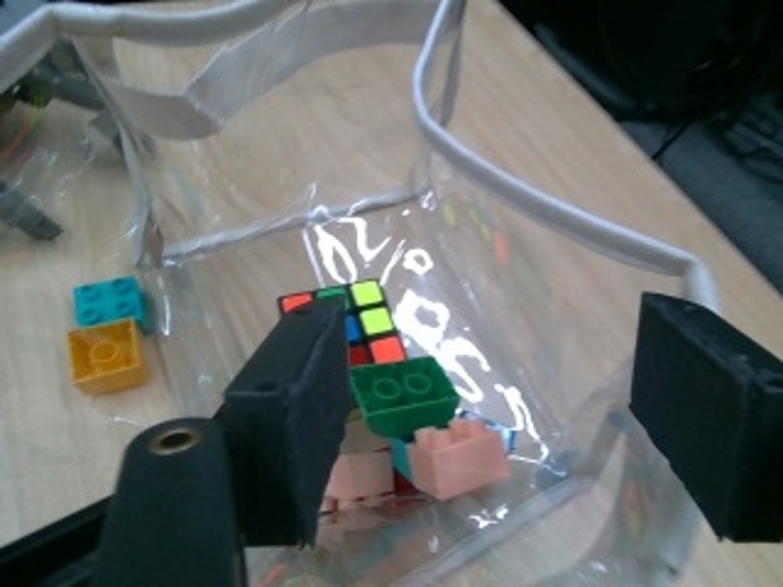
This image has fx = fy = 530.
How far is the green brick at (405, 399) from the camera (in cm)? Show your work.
Real size ≈ 4.4 cm
Edges: (361, 406), (455, 393)
Apparent size = √((455 - 361)² + (406 - 393)²) = 95 px
Depth = focal length · real size / apparent size = 530 · 4.4 / 95 = 24.5 cm
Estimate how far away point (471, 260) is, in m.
0.389
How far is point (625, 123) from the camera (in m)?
1.659
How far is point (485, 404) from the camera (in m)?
0.328
